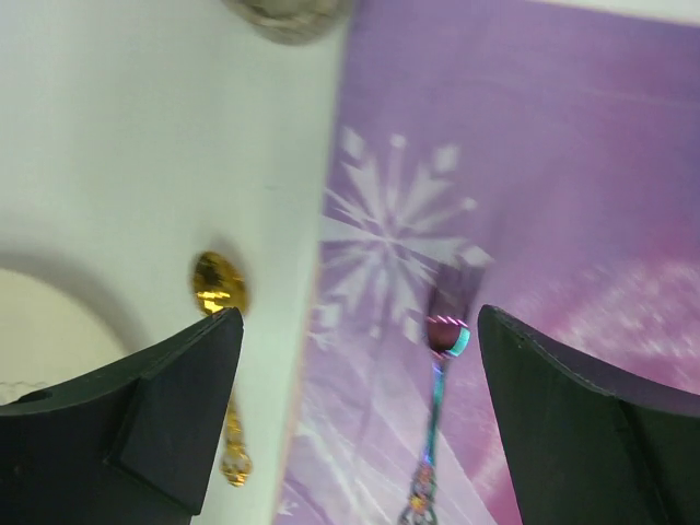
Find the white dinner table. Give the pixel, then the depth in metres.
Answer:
[142,142], 0.258 metres

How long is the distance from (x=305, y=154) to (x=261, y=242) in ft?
0.19

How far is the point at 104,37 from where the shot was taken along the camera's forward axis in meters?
0.25

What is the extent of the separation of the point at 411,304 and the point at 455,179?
79 millimetres

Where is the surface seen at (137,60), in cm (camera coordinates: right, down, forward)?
(-13.0, -12.0, 25.1)

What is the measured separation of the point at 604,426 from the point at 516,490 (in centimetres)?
5.2

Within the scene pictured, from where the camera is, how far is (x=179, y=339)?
112 millimetres

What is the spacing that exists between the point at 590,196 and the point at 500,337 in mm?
166

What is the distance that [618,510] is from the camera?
71mm

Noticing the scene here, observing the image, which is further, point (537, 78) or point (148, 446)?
point (537, 78)

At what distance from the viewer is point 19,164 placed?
264 mm

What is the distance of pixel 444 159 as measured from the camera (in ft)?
0.82

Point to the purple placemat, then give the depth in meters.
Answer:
[569,164], 0.246 meters

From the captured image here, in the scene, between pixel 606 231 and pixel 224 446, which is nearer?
pixel 606 231

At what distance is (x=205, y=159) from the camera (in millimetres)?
257

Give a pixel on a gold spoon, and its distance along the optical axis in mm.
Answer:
(219, 287), 253 mm

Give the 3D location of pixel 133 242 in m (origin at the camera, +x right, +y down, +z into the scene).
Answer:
(-0.139, -0.013, 0.267)

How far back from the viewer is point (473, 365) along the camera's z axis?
0.27 m

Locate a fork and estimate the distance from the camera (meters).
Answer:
(446, 334), 0.264 meters

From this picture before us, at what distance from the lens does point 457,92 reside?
0.798ft
